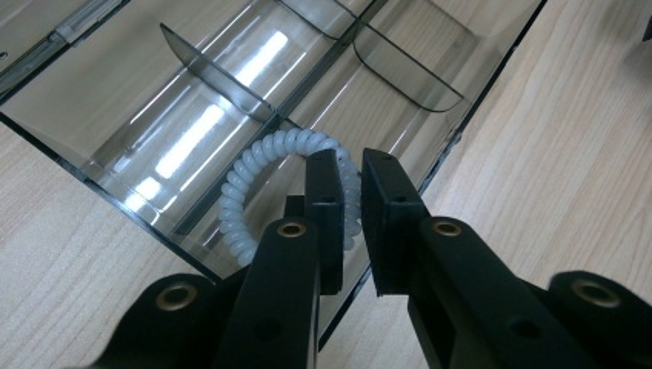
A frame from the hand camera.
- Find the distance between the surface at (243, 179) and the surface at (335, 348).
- about 8.2 centimeters
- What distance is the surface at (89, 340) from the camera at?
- about 12.9 centimeters
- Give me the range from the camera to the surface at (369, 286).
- about 15.1 centimeters
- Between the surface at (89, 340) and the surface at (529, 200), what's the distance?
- about 21.0 centimeters
